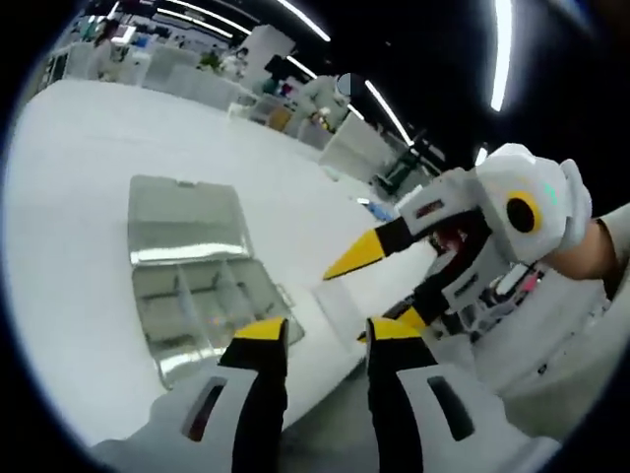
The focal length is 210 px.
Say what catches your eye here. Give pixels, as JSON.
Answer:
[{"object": "clear plastic compartment box", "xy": [201, 297]}]

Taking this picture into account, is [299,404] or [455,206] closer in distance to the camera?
[455,206]

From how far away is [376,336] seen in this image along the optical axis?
84 mm

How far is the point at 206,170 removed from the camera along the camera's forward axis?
1.351ft

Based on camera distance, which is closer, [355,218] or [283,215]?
[283,215]

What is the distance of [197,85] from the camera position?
0.743 meters

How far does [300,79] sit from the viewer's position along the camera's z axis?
147.92 inches

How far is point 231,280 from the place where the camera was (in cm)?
20.2

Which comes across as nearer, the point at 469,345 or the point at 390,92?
the point at 469,345

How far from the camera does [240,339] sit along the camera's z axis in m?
0.079

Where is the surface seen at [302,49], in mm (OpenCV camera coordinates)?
(-480, -3981, 3353)

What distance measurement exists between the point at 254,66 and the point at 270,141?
389.8 cm

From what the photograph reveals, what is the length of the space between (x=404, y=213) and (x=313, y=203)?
53.3cm

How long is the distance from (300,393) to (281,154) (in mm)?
880

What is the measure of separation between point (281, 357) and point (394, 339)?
0.162 feet

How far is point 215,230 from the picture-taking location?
0.248 meters

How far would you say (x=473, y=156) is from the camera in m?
3.608

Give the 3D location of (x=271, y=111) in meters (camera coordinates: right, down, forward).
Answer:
(-0.766, -1.693, 2.614)
